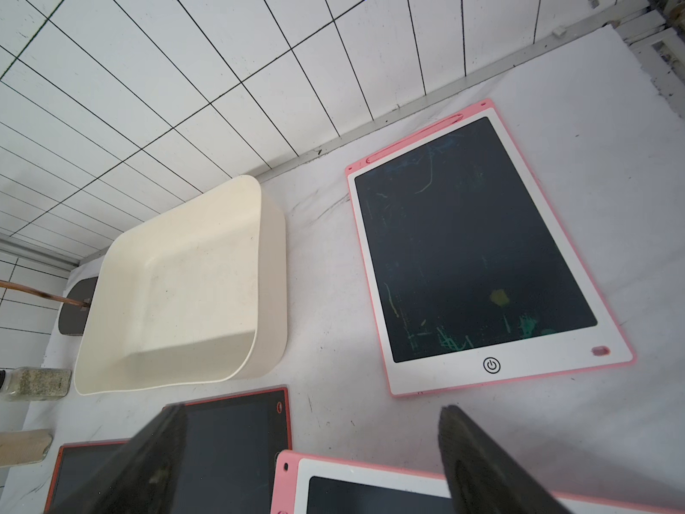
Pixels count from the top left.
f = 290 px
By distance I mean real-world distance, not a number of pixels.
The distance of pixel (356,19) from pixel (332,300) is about 0.302 m.
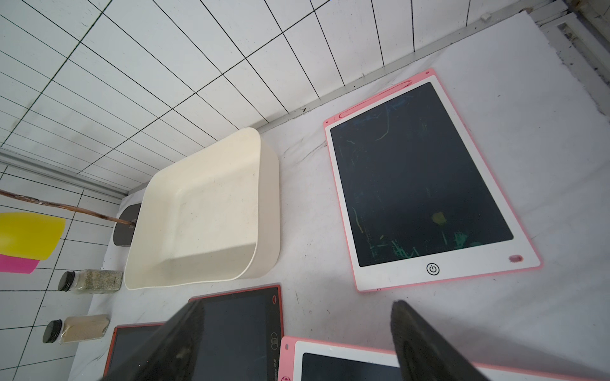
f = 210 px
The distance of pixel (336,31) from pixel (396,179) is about 0.243 m.
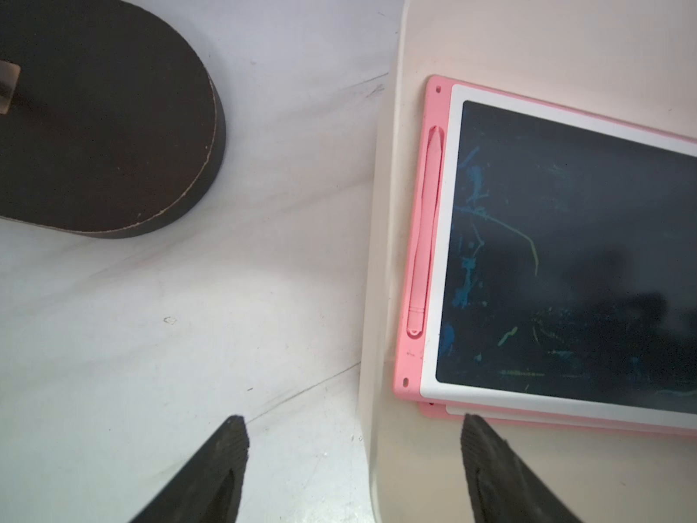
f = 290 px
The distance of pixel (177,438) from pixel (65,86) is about 0.183 m.
